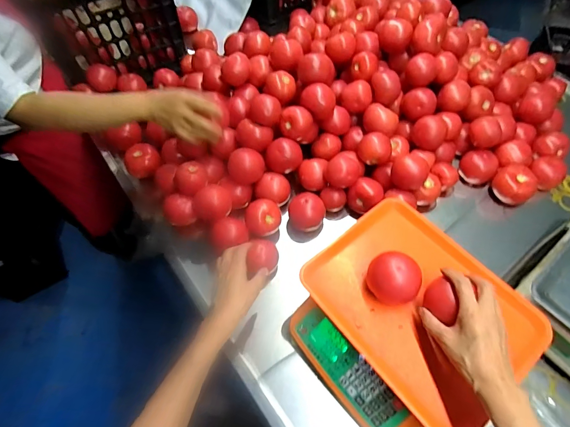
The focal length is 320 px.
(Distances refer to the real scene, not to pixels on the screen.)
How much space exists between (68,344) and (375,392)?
1275 millimetres

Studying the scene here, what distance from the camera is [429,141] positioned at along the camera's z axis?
0.68 m

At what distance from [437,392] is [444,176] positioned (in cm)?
42.2

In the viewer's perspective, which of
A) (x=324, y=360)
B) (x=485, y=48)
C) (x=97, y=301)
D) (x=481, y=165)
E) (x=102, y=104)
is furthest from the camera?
(x=97, y=301)

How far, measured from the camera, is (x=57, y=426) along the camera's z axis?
1.17m

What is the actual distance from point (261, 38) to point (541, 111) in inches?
25.36

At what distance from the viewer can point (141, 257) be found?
1454mm

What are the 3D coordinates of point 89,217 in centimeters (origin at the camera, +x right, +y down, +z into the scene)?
(-61.9, 1.1, 103.1)

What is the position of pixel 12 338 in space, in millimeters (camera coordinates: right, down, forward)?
(-1114, 511, 1330)

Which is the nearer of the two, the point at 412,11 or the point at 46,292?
the point at 412,11

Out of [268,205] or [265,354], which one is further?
[265,354]

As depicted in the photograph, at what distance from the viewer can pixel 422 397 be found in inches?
16.53

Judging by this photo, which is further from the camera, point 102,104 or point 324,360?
point 102,104

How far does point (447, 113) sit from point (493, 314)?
0.47 metres

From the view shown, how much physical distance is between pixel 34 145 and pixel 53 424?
104.6 centimetres

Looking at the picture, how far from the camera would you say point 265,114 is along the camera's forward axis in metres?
0.64

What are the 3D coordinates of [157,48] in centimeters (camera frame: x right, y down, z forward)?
(-34.9, -45.3, 89.2)

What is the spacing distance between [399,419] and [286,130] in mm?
526

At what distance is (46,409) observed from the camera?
1.18 meters

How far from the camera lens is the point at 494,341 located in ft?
1.22

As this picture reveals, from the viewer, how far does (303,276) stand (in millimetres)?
495

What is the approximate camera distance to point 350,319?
469 mm

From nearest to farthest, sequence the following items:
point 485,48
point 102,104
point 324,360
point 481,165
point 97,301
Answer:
point 324,360, point 102,104, point 481,165, point 485,48, point 97,301
